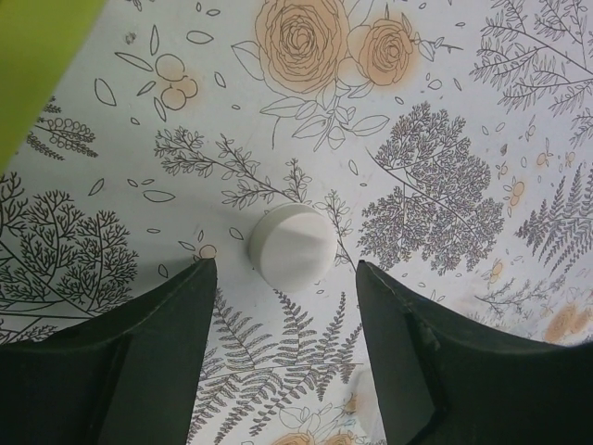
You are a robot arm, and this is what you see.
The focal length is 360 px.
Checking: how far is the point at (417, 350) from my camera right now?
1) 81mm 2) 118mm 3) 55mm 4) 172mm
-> 1
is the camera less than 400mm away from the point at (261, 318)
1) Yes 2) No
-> 1
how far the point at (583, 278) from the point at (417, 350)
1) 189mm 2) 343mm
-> 2
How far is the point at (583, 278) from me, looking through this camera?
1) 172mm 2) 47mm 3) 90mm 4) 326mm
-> 4
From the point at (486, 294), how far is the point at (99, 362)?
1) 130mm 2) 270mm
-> 2
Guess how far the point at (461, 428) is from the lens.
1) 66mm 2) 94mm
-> 1
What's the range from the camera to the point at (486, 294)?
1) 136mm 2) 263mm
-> 2
